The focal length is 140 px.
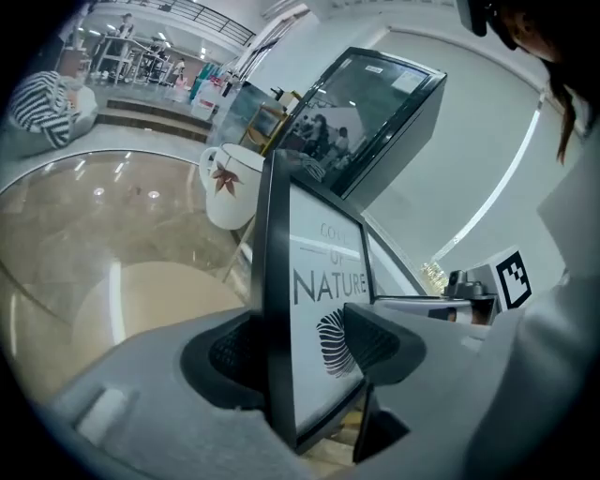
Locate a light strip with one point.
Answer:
(500,188)

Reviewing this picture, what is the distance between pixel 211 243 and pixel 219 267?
0.140 m

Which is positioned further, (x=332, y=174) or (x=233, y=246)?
(x=233, y=246)

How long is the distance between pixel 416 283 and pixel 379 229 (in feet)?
1.549

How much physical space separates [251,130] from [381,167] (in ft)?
3.979

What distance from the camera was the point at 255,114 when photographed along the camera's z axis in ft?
3.353

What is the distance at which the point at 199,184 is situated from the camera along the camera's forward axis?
0.869 meters

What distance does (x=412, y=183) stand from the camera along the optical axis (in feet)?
2.508

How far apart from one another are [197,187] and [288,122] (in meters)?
0.785

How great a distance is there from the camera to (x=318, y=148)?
0.398m

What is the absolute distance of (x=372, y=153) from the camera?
12.36 inches

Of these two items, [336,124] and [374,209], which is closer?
[336,124]

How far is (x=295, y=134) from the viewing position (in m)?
0.441

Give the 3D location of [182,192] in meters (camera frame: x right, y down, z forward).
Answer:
(-0.748, -0.274, 0.715)

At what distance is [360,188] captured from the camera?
1.372 ft

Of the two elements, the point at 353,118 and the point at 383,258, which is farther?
the point at 383,258

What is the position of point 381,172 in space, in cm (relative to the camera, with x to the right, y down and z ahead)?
(26.8, -21.3, 41.8)

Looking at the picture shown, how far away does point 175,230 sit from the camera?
1.790 ft
